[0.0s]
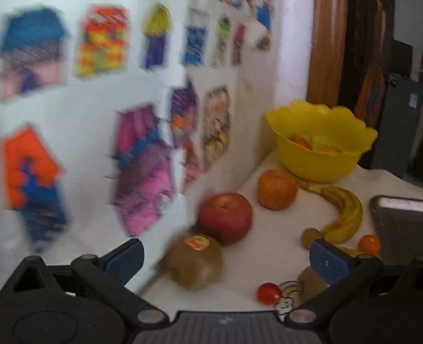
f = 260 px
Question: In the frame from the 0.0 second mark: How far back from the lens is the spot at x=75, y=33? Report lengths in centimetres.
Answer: Close to 12.2 centimeters.

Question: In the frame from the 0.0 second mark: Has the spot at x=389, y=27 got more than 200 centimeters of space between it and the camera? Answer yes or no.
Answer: no

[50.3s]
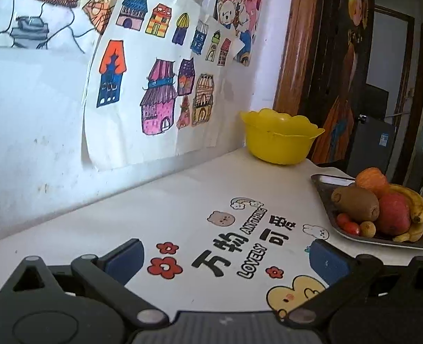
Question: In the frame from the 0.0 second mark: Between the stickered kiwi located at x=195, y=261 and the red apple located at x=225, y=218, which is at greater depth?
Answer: It would be the red apple.

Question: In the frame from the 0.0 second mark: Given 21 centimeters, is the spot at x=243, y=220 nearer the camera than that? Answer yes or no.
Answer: no

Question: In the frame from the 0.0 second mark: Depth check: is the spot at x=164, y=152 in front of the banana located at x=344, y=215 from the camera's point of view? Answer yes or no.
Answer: yes

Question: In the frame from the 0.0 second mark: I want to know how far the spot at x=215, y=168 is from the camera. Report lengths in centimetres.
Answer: It's about 35.1 centimeters away.

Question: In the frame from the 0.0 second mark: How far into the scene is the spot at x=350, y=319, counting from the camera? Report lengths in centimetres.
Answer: Maybe 4.9 centimeters.

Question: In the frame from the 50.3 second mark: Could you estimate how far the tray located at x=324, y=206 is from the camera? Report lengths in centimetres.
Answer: 39.3 centimeters or so.

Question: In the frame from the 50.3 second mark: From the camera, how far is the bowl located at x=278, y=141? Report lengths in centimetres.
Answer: The bowl located at x=278, y=141 sits about 57.6 centimeters away.

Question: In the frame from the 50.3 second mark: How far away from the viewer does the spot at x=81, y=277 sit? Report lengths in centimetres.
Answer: The spot at x=81, y=277 sits about 7.4 centimeters away.

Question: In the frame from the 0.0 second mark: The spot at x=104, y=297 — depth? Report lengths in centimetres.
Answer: Roughly 6.5 centimeters.

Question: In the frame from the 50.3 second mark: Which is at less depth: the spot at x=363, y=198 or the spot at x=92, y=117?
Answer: The spot at x=92, y=117 is closer to the camera.

